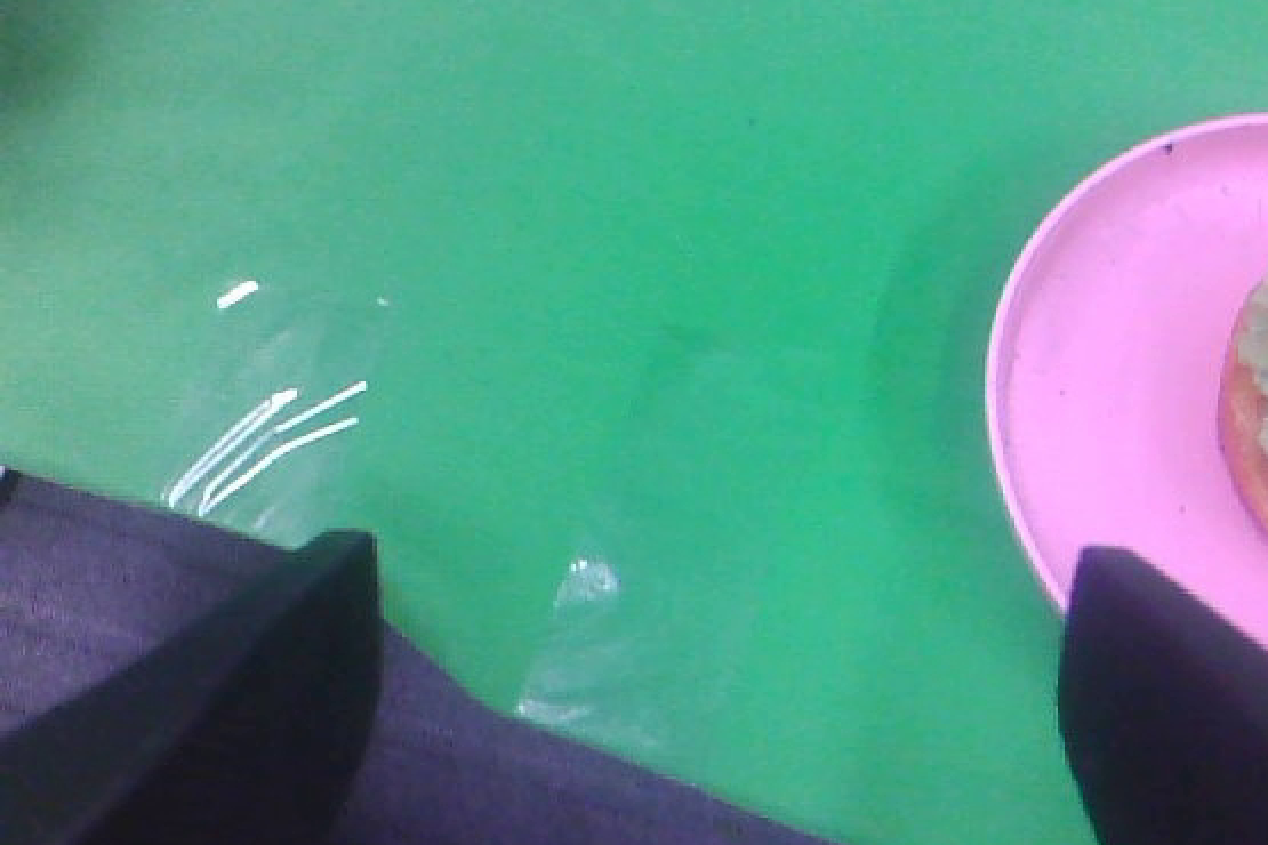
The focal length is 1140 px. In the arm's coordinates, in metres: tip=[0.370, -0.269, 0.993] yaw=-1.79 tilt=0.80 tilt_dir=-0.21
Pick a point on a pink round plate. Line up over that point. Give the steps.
Pink round plate: pixel (1118, 364)
Going straight down, the gripper lands at: (724, 769)
Gap right in the image ≈ 0.124 m
Gap up in the image ≈ 0.118 m
Image right, in the arm's axes = (cos(yaw), sin(yaw)) = (cos(-1.79), sin(-1.79)) = (-0.217, -0.976)
Image up, in the arm's axes = (-sin(yaw), cos(yaw)) = (0.976, -0.217)
Move = gap right * image right + gap up * image up = 0.124 * (-0.217, -0.976) + 0.118 * (0.976, -0.217) = (0.088, -0.147) m
Goal = tip + move = (0.370, -0.269) + (0.088, -0.147) = (0.458, -0.416) m
Length of the move = sqrt(0.088^2 + (-0.147)^2) = 0.171 m
Already lined up (within 0.02 m)? 0.171 >= 0.02, so no
